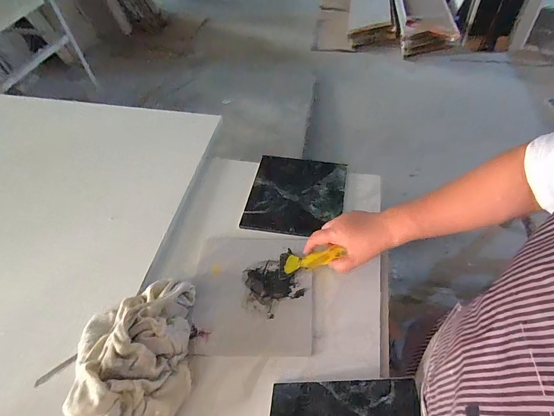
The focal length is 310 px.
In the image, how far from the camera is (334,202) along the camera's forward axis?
620mm

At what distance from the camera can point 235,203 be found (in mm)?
633

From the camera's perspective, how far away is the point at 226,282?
54.6 cm

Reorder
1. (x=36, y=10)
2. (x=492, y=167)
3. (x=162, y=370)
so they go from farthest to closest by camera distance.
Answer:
(x=36, y=10), (x=162, y=370), (x=492, y=167)

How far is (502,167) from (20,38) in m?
2.873

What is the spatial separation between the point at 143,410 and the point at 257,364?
0.151 meters

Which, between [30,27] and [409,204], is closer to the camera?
[409,204]

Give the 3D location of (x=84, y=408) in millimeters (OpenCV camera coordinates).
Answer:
(-220, 231, 391)

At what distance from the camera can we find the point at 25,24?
2.211 metres

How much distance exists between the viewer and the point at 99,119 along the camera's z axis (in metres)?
0.799

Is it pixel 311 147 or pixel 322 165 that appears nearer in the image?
pixel 322 165

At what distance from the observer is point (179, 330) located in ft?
1.560

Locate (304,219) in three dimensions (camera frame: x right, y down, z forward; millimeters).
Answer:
(56, 23, 607)

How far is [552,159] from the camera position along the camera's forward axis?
30.5cm

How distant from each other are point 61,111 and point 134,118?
0.153 metres

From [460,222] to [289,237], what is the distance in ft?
0.962

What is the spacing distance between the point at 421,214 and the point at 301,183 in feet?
0.919

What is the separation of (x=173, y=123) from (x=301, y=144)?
1823 mm

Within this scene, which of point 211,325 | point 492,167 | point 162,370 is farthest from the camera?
point 211,325

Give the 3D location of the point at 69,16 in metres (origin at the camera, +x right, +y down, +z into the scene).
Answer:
(-1.387, -1.299, 2.304)

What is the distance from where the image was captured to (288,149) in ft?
8.190

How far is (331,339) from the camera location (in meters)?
0.480

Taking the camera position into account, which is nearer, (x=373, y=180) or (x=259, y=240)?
(x=259, y=240)
